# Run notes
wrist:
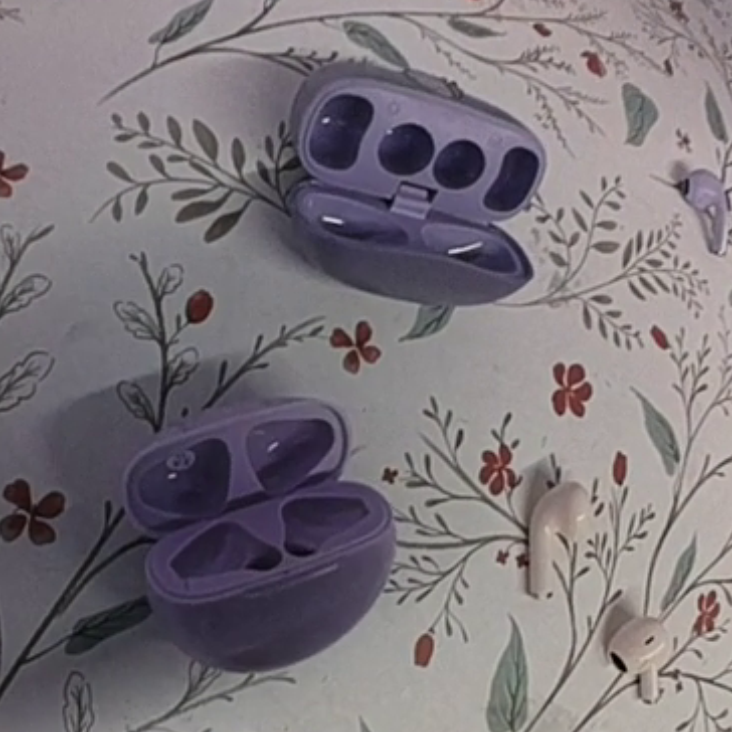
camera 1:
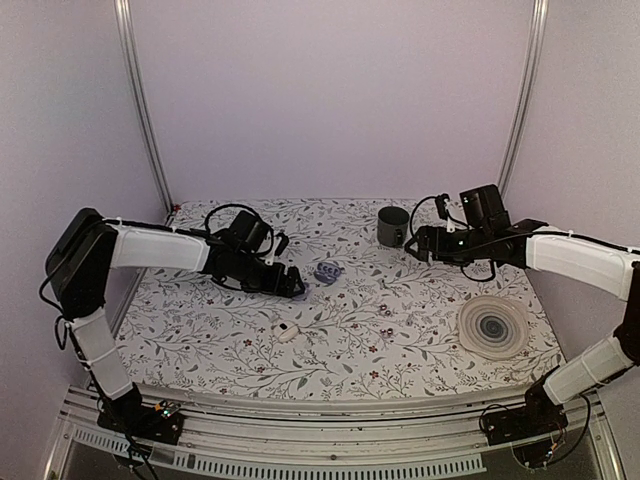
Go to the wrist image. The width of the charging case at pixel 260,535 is 0.05m.
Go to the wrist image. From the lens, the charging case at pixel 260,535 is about 0.13m away.
